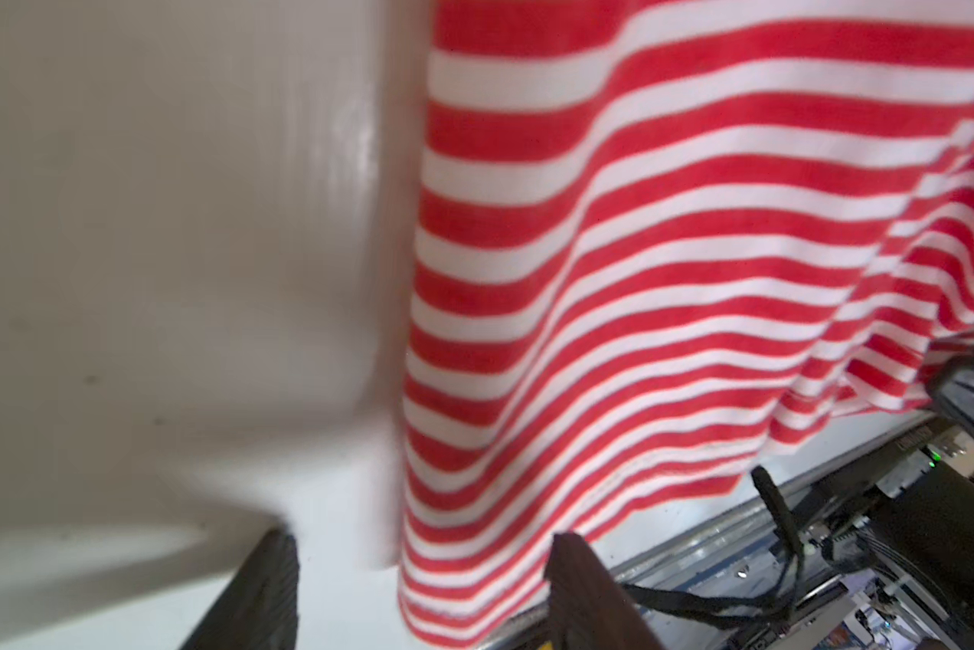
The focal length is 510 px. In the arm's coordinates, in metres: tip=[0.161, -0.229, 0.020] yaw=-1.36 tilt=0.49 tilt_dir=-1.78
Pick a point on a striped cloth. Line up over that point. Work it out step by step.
Striped cloth: at (801, 36)
Going straight down, the gripper lands at: (400, 524)
Error right in the image: about 0.051 m
Error up in the image: about 0.080 m
Image right, in the arm's axes = (cos(yaw), sin(yaw)) = (cos(-1.36), sin(-1.36)) = (0.209, -0.978)
Image up, in the arm's axes = (-sin(yaw), cos(yaw)) = (0.978, 0.209)
Move = error right * image right + error up * image up = 0.051 * (0.209, -0.978) + 0.080 * (0.978, 0.209) = (0.089, -0.033) m
Target = tip + move = (0.161, -0.229) + (0.089, -0.033) = (0.250, -0.262) m
Length of the move = sqrt(0.089^2 + (-0.033)^2) = 0.095 m
Lined up before the move (within 0.02 m)? 0.095 >= 0.02, so no
